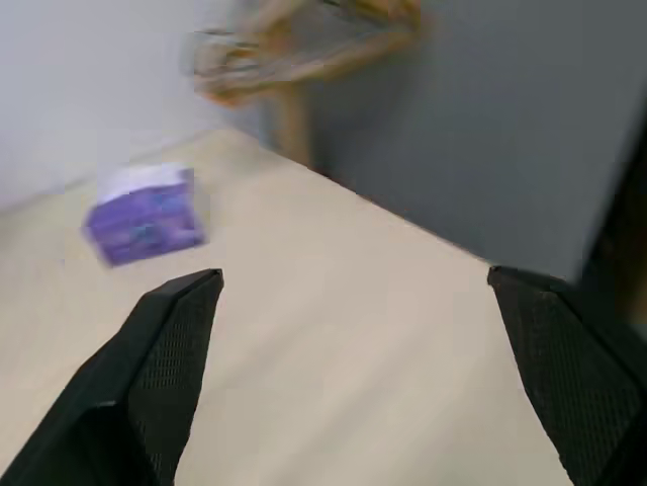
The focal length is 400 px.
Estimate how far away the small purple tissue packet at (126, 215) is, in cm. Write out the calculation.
Real size ≈ 12.1 cm
Edges: (84, 226), (194, 199)
Size in pixels = sqrt((194 - 84)^2 + (226 - 199)^2) = 113 px
Distance from the camera = focal length * real size / size in pixels = 400 * 12.1 / 113 = 42.8 cm
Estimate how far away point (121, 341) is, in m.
0.067
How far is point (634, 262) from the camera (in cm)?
79.6
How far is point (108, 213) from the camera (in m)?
0.445
